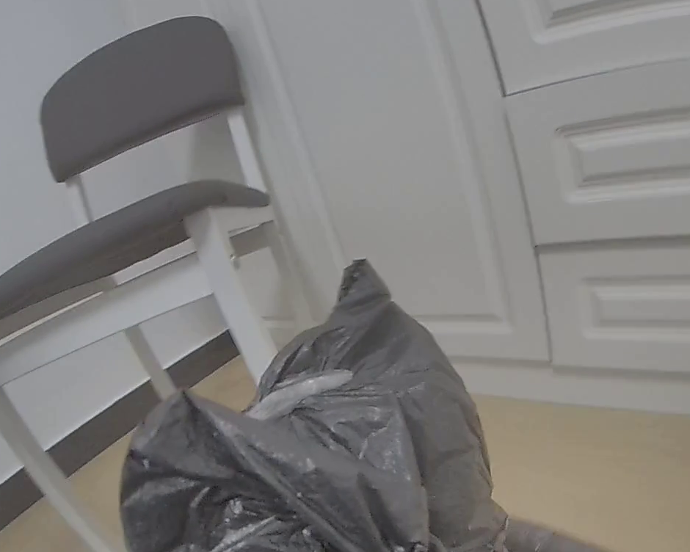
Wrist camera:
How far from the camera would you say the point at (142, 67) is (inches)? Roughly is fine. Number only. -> 24
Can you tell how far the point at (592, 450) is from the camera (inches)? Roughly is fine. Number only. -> 16
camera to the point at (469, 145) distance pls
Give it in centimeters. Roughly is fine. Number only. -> 46
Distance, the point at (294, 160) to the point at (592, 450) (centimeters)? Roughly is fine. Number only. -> 65
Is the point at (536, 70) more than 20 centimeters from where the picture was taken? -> Yes.
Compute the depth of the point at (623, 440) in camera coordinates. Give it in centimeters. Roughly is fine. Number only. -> 39
